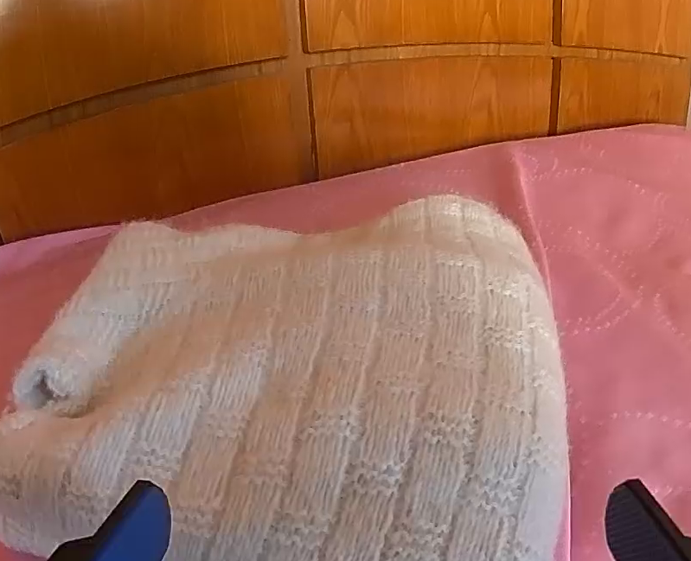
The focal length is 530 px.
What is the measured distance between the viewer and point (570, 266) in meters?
0.373

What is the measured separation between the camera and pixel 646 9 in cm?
61.7

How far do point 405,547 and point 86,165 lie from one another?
20.39 inches

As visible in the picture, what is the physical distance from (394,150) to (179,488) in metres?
0.546

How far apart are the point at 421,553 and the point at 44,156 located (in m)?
0.534

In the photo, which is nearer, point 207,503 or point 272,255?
point 207,503

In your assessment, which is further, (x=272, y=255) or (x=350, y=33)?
(x=350, y=33)

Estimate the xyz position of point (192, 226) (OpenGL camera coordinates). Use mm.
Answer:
(-148, 54, -504)

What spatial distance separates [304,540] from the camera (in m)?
0.139

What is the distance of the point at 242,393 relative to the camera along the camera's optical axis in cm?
17.9

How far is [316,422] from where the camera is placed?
6.58 inches

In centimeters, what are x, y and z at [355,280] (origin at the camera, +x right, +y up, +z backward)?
(0.4, 0.0, -23.4)

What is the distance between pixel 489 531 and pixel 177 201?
518 millimetres

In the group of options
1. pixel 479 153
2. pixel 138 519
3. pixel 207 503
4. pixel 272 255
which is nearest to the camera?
pixel 138 519

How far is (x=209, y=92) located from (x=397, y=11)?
218 millimetres

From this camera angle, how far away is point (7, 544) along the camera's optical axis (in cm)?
16.6

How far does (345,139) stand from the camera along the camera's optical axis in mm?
607

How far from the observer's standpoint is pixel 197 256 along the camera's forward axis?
0.271m

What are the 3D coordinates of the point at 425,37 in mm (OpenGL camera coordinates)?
(87, 279, -564)

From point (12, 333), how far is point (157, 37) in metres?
0.309

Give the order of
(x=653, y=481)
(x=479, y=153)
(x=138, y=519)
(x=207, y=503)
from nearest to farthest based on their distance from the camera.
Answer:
(x=138, y=519)
(x=207, y=503)
(x=653, y=481)
(x=479, y=153)

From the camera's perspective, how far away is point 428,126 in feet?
2.075

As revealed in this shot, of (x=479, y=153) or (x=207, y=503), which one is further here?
(x=479, y=153)
